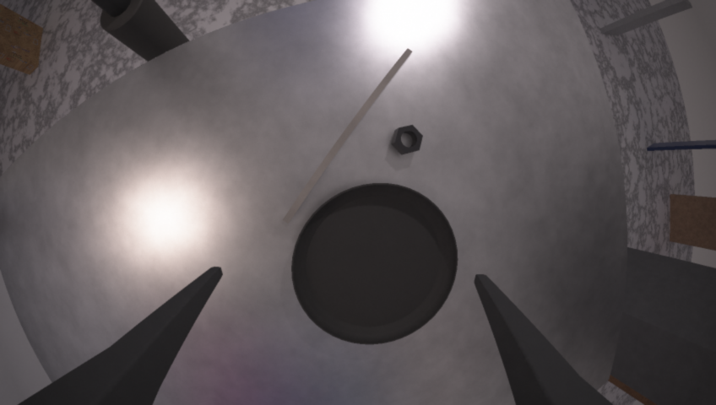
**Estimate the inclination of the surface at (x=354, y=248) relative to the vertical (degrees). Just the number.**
90

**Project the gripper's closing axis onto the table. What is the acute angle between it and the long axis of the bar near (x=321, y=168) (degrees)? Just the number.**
56

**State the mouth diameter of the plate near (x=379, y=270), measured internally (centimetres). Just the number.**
20

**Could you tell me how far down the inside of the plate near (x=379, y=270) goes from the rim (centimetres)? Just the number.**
2

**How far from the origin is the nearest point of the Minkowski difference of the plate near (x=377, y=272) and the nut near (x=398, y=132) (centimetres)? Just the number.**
4

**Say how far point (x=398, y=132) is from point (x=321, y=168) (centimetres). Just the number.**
10

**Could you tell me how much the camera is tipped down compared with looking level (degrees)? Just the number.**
80

